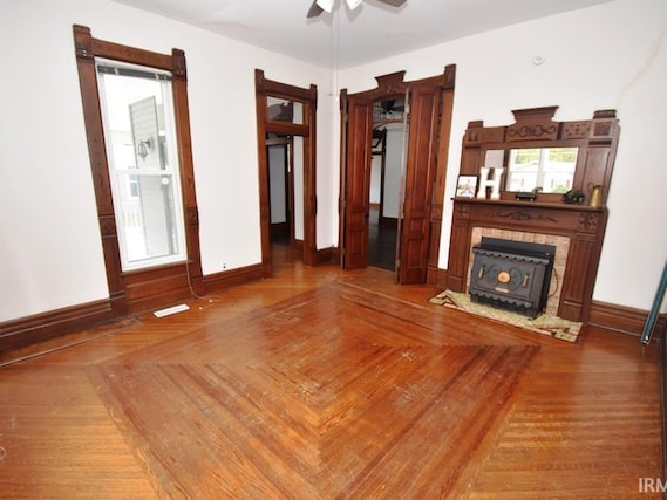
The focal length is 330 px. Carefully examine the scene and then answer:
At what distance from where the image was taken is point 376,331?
3.16m

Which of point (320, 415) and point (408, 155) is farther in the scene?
point (408, 155)

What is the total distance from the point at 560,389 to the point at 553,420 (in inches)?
16.1

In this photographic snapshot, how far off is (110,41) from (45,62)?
0.59m

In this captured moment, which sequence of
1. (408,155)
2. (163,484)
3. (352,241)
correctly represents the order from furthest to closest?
(352,241), (408,155), (163,484)

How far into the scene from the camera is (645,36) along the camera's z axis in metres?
2.91

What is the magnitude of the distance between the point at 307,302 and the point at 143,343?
172cm

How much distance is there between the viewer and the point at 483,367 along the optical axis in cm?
264

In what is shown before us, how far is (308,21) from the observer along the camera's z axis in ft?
11.1

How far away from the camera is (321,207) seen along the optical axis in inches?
211

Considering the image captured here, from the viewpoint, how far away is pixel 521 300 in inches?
140

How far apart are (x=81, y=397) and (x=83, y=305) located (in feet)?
4.10

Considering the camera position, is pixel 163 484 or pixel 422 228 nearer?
pixel 163 484

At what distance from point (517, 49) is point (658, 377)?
327 centimetres

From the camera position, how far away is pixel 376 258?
5.82 meters

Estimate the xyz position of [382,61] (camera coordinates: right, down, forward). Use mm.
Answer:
(677, -2626, 4584)

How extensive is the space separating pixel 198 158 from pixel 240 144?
23.2 inches

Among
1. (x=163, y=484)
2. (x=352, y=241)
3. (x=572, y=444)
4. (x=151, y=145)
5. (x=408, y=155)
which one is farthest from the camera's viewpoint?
(x=352, y=241)

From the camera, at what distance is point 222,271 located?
13.7 feet

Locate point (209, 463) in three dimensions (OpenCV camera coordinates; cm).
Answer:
(-66, 113, 171)

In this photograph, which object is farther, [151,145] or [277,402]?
[151,145]

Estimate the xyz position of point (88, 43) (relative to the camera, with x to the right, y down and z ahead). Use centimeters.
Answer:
(-214, -180, 276)

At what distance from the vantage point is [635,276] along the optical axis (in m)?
3.21
